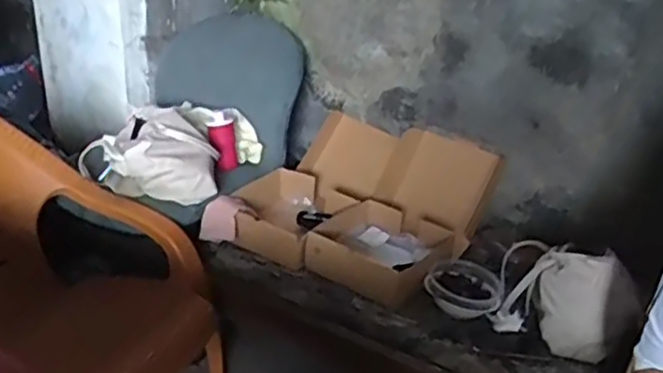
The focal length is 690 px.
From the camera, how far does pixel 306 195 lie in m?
1.846

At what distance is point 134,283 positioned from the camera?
5.179ft

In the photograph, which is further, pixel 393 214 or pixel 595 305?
pixel 393 214

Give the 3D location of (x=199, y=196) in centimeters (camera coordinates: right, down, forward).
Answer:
(-31.1, 2.4, 162.4)

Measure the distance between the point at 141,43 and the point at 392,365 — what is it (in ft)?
4.650

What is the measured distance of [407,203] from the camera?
189.9 cm

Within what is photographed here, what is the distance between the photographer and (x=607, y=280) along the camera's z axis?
1414 mm

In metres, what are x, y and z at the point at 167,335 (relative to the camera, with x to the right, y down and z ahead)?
(-0.385, 0.351, 1.617)

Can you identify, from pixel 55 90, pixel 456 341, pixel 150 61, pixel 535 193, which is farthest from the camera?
pixel 55 90

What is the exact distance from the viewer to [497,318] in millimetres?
1492

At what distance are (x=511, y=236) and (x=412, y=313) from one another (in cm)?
48.7

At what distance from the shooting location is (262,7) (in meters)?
2.010

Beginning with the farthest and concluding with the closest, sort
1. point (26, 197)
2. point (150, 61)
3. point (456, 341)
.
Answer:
1. point (150, 61)
2. point (26, 197)
3. point (456, 341)

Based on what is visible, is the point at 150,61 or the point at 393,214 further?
the point at 150,61

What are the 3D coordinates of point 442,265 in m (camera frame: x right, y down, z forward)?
(0.270, 0.192, 1.666)

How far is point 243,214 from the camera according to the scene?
64.04 inches

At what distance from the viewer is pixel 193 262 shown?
157.2cm

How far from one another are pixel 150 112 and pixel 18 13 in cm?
125.9

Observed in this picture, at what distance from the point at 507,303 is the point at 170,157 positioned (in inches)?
32.49

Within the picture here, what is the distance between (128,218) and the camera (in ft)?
5.212

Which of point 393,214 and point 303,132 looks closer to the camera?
point 393,214

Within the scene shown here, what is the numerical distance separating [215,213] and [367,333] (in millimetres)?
464

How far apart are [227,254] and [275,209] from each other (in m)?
0.262
